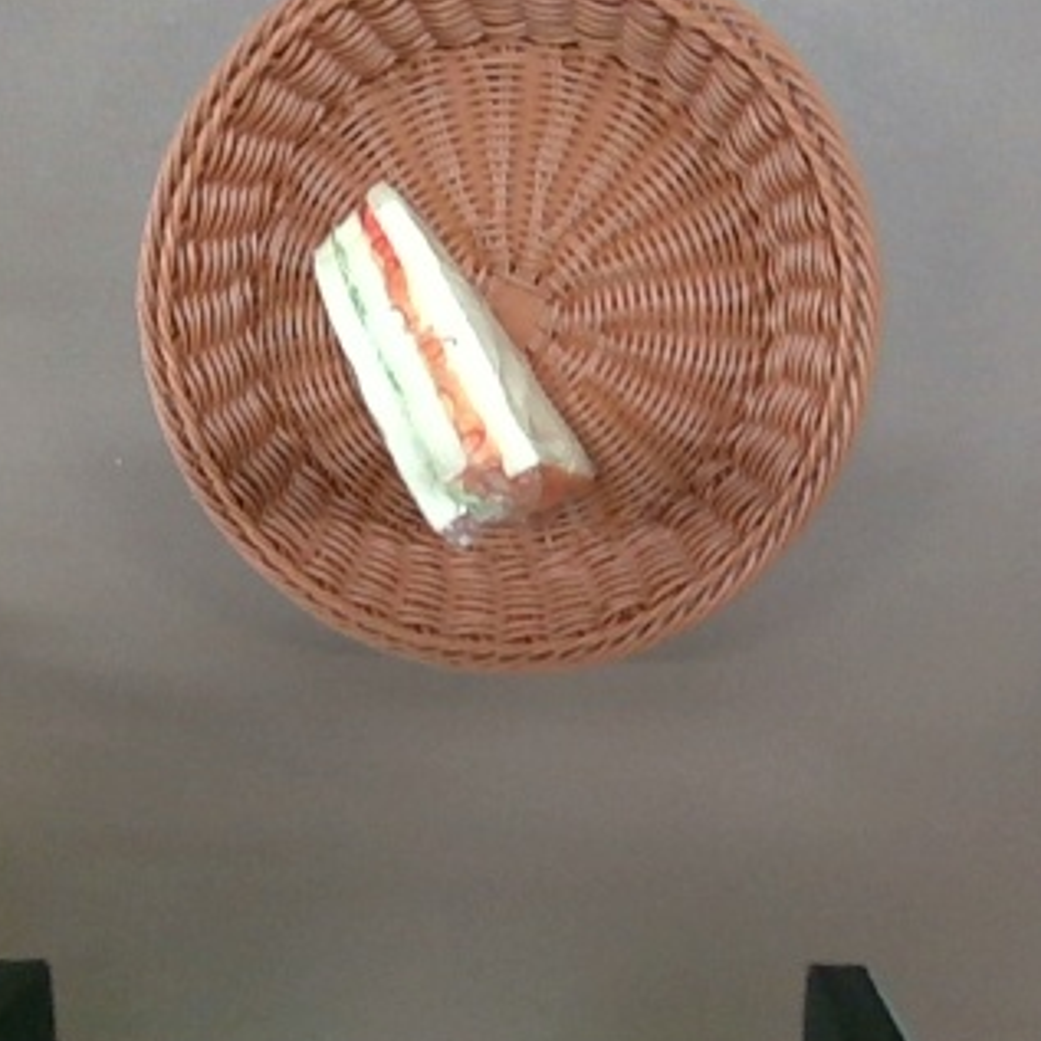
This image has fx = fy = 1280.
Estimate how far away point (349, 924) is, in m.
0.652
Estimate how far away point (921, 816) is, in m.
0.631
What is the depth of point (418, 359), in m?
0.470
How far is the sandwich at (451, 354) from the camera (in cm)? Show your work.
Real size ≈ 5.8 cm
Opposite edges: (368, 409), (497, 325)
Apparent size = sqrt((497 - 368)^2 + (409 - 325)^2) = 154 px
Distance = focal length * real size / apparent size = 1280 * 5.8 / 154 = 48.2 cm
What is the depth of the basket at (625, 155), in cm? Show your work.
Real size ≈ 29.1 cm
Opposite edges: (139, 297), (878, 297)
Apparent size = 878 - 139 = 739 px
Distance = focal length * real size / apparent size = 1280 * 29.1 / 739 = 50.4 cm
